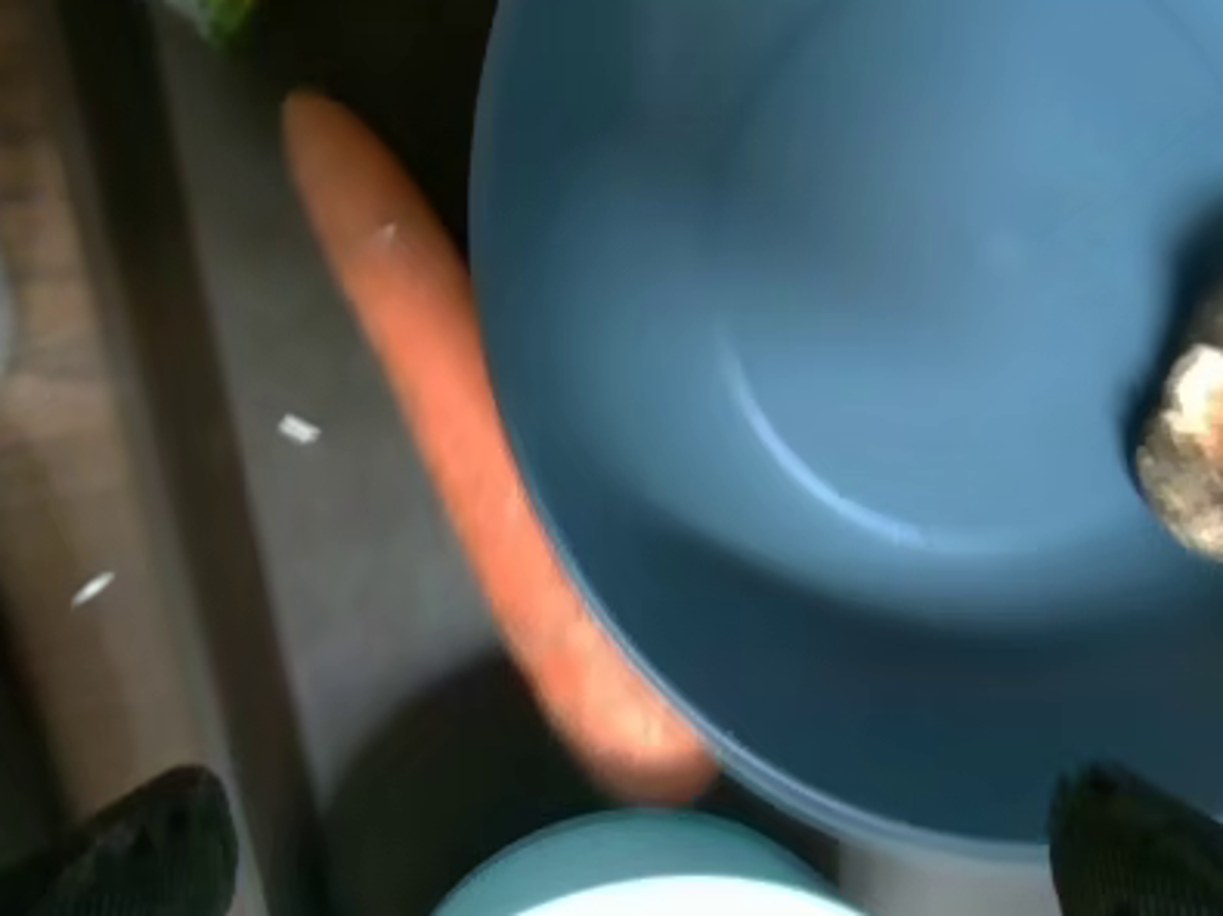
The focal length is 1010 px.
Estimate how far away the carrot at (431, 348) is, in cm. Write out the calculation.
True size ≈ 13.7 cm
Edges: (304, 95), (660, 802)
Size in pixels = √((660 - 304)² + (802 - 95)²) = 792 px
Distance = focal length × true size / size in pixels = 1010 × 13.7 / 792 = 17.5 cm
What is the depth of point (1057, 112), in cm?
19.2
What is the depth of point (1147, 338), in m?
0.202
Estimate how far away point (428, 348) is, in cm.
16.7
